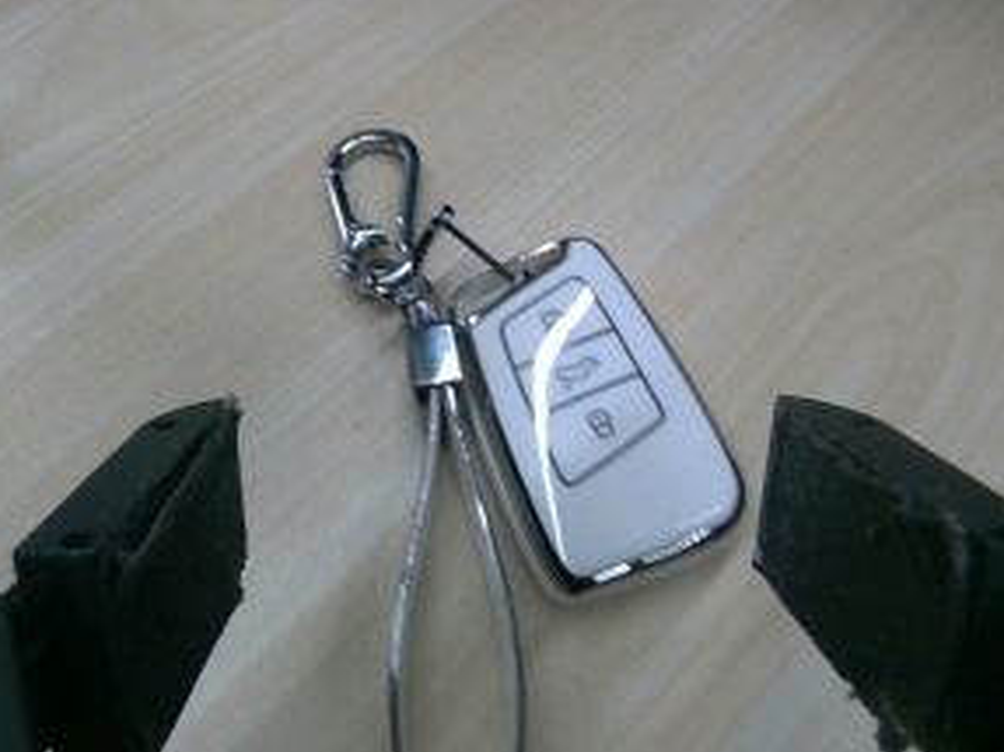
the silver carabiner clip near (379,257) width estimate: 0.016 m
true width of the fob: 0.039 m
further back: the silver carabiner clip near (379,257) or the fob: the silver carabiner clip
